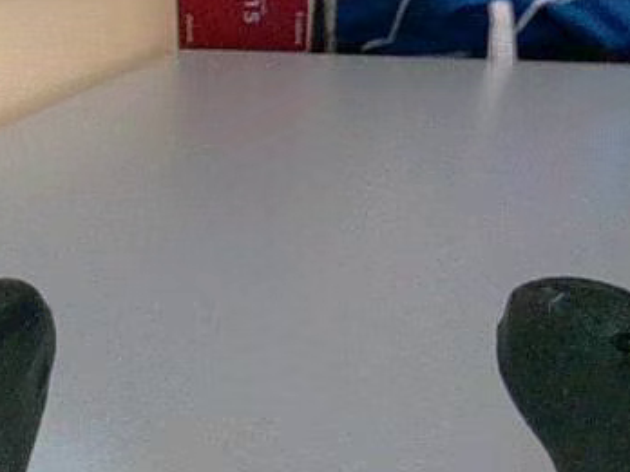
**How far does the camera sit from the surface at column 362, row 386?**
The distance from the camera to the surface at column 362, row 386 is 22.4 cm.

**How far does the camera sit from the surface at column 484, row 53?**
The distance from the camera to the surface at column 484, row 53 is 84.2 cm.

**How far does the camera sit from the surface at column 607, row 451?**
The distance from the camera to the surface at column 607, row 451 is 8.3 cm.

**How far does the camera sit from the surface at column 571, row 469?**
The distance from the camera to the surface at column 571, row 469 is 9.1 cm.

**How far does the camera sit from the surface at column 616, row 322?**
The distance from the camera to the surface at column 616, row 322 is 8.4 cm.

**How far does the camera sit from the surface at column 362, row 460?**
The distance from the camera to the surface at column 362, row 460 is 19.3 cm.

